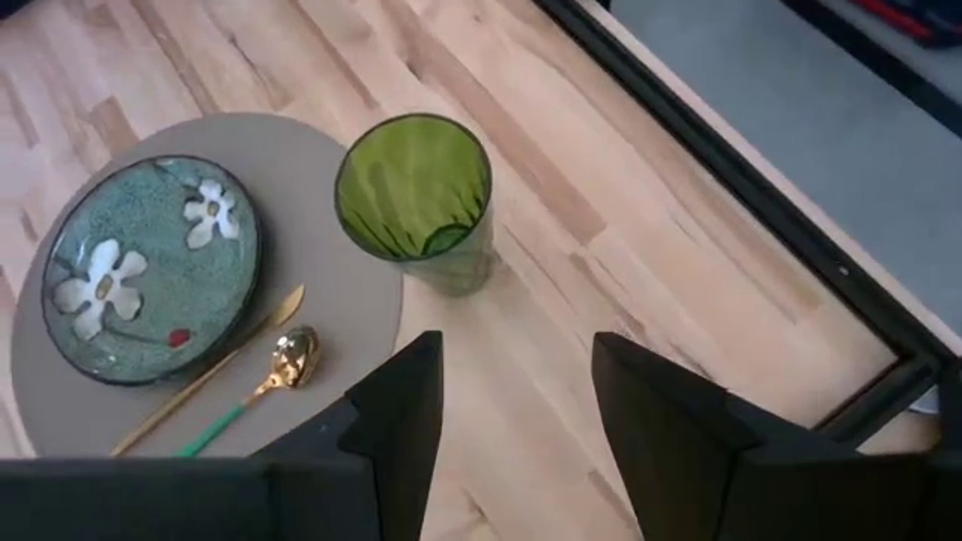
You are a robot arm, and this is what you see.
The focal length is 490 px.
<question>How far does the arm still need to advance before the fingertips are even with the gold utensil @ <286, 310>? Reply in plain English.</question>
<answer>Looks like 297 millimetres.</answer>
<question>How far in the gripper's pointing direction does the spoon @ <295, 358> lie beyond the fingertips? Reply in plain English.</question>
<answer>251 millimetres along the approach axis.</answer>
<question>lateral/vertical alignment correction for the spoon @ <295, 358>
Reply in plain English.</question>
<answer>It needs 161 millimetres to the left and 149 millimetres down.</answer>
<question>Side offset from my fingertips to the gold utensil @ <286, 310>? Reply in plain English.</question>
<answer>182 millimetres to the left, more or less.</answer>
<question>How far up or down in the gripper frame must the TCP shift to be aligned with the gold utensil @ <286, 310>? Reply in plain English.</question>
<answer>The up/down move of the end effector in its own frame that lines it up with the gold utensil @ <286, 310> is 128 millimetres down.</answer>
